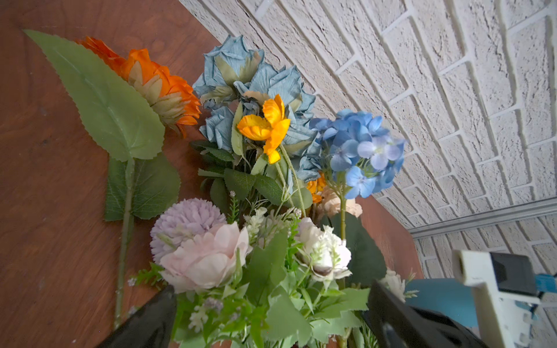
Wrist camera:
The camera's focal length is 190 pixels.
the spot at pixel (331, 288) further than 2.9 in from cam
Yes
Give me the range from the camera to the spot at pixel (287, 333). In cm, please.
I'd say 11.4 cm.
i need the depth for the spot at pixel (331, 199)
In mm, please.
327 mm or so.
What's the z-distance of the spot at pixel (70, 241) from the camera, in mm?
The camera is 145 mm from the spot at pixel (70, 241).
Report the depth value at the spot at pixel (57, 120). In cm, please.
The spot at pixel (57, 120) sits about 16.5 cm away.
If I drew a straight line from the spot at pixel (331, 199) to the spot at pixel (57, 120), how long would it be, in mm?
~332 mm
